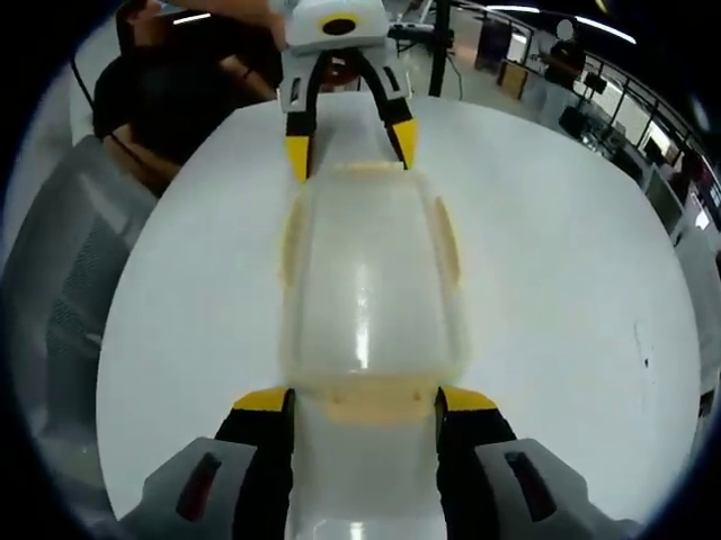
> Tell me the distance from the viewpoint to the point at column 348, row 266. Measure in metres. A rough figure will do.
Around 0.16m.
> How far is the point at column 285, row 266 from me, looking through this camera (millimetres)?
Around 160mm.
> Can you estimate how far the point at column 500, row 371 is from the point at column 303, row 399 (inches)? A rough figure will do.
Around 5in.
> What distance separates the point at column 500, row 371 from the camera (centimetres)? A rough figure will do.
Around 12cm.
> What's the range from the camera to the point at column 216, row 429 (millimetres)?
Around 105mm.
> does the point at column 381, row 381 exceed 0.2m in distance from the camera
No.
